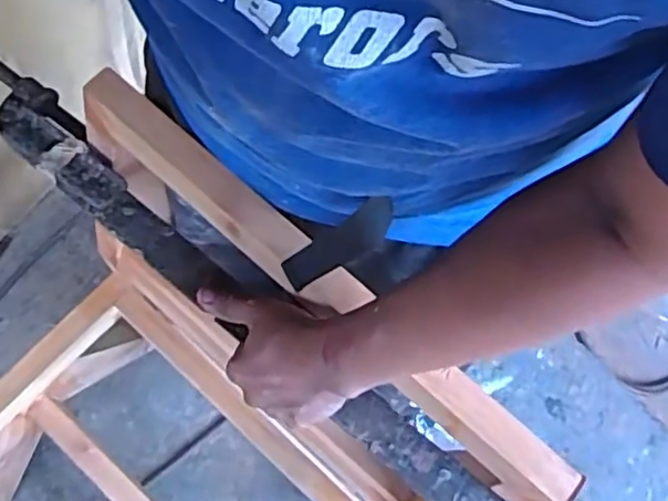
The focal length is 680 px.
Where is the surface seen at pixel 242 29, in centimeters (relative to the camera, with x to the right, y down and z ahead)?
(-3.4, -8.3, 24.9)

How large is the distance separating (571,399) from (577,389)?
0.023m

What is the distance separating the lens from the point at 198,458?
1231mm

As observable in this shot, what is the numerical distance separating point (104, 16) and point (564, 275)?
100.9 centimetres

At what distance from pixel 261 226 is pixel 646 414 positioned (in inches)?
43.53

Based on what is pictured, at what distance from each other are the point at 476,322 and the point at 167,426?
985mm

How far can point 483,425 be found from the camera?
50.4cm

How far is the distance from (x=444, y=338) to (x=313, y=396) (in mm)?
140

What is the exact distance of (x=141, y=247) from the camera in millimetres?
574

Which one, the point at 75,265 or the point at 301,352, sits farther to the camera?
the point at 75,265

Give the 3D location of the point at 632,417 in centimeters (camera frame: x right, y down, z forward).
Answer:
(56.8, 31.7, 134.6)

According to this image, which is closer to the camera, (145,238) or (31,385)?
(145,238)

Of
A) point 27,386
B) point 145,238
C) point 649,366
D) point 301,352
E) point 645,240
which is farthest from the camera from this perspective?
point 649,366

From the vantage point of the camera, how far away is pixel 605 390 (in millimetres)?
1344

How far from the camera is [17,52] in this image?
104.7 cm

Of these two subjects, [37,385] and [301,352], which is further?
[37,385]

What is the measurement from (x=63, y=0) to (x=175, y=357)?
22.89 inches

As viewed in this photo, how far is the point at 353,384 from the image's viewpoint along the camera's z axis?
1.508 feet

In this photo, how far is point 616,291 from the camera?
0.320m

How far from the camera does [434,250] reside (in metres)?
0.523

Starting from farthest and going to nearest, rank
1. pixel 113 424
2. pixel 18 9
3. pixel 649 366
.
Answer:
pixel 649 366
pixel 113 424
pixel 18 9

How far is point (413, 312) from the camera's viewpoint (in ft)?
1.362

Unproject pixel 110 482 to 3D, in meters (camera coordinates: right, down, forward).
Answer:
(-0.291, 0.301, 0.883)
